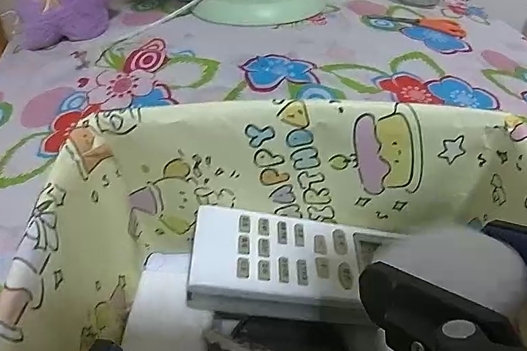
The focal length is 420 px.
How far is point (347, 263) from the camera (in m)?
0.182
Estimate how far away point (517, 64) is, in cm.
39.6
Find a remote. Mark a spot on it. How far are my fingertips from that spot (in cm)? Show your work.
Where the fingertips would meet: pixel (261, 342), depth ≈ 13.1 cm
Remote: pixel (252, 263), depth ≈ 17.0 cm
Forward = object depth - fingertip depth = 17.0 - 13.1 = 3.9 cm
Right of the fingertips ≈ -0.4 cm
Down from the fingertips ≈ -2.3 cm
Total distance = sqrt(forward^2 + right^2 + down^2) = sqrt(3.9^2 + (-0.4)^2 + (-2.3)^2) = 4.5 cm
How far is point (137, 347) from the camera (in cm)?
16.6
